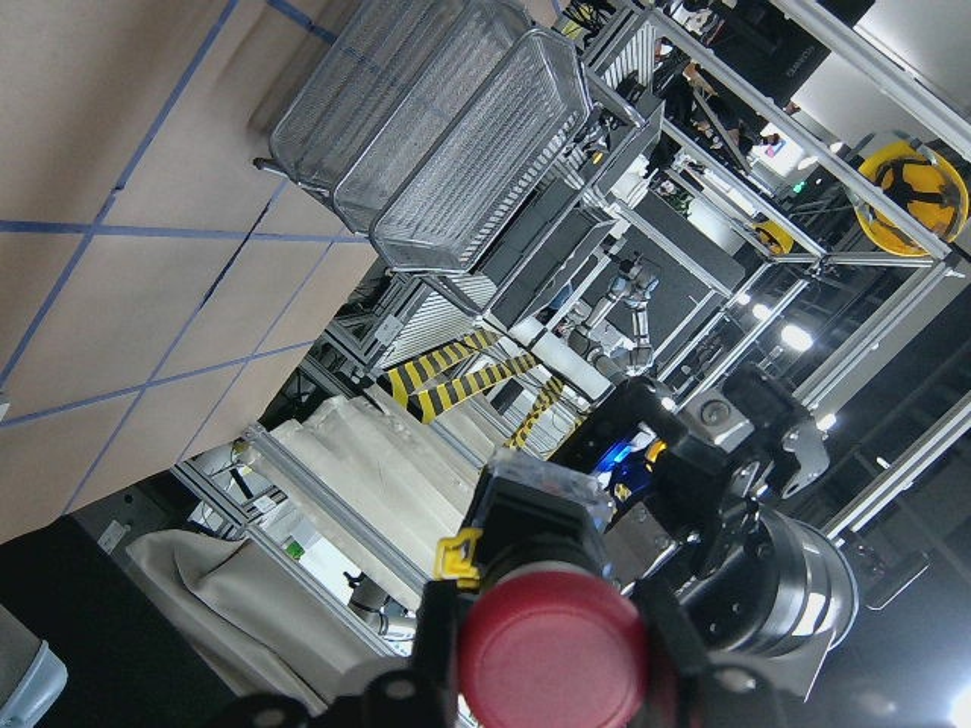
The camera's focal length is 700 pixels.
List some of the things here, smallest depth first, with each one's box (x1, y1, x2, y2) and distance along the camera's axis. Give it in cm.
1. metal wire basket: [332, 0, 529, 232]; 63.8 cm
2. metal wire basket: [270, 0, 466, 193]; 72.3 cm
3. metal wire basket: [370, 29, 592, 273]; 78.8 cm

